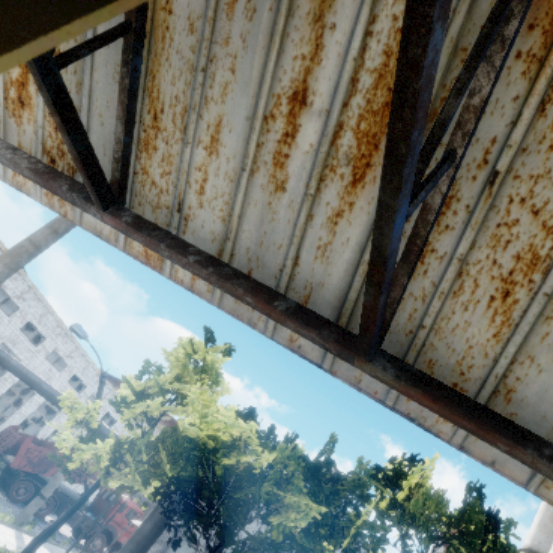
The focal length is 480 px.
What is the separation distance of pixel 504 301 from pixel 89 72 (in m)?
2.13

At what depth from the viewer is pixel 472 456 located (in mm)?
1790

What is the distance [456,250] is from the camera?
1.68 metres

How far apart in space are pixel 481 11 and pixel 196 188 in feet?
4.32

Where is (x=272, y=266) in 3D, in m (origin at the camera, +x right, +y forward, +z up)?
(0.00, 2.14, 0.03)

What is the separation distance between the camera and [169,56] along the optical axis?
2.21m

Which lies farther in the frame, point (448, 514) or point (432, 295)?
point (448, 514)

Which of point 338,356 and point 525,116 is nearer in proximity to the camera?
point 525,116

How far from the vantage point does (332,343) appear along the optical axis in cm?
191

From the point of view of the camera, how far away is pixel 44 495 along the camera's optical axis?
23.0 meters

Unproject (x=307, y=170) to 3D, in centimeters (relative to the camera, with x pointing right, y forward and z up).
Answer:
(13, 195, 41)

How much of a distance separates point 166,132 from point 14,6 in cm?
179

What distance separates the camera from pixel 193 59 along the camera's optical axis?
2.14m

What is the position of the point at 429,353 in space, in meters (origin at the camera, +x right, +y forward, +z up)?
(0.61, 1.81, -0.31)

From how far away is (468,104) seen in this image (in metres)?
1.52

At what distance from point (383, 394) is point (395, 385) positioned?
0.16m

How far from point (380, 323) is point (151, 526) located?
2059 cm

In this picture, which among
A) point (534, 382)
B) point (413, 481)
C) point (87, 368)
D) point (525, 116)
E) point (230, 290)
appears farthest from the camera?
point (87, 368)

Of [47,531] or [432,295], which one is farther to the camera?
[47,531]

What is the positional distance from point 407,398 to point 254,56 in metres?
1.48

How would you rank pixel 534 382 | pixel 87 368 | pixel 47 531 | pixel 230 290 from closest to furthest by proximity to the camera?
pixel 534 382, pixel 230 290, pixel 47 531, pixel 87 368

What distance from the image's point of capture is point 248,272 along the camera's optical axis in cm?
222

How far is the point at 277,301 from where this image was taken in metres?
2.05
